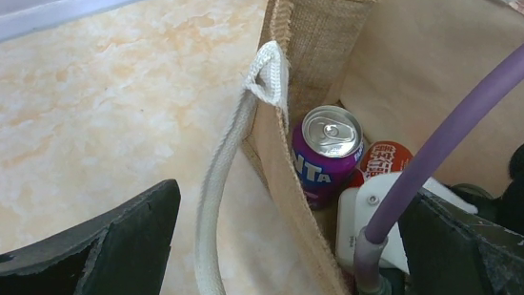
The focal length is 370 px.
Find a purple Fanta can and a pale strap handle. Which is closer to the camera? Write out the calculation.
Purple Fanta can: at (328, 139), depth ≈ 32.1 cm
Pale strap handle: at (268, 66), depth ≈ 17.6 cm
Compare the depths: 17.6 < 32.1
Closer to the camera: pale strap handle
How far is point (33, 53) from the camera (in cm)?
48.1
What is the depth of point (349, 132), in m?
0.327
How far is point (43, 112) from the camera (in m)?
0.438
